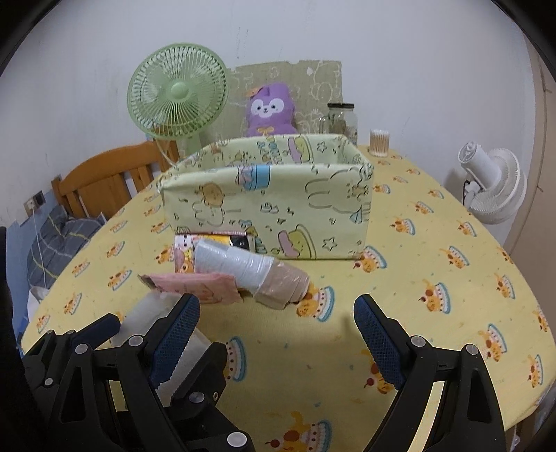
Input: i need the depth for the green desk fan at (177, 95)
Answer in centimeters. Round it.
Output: Approximately 31 cm.
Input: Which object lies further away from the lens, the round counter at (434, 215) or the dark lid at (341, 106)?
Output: The dark lid.
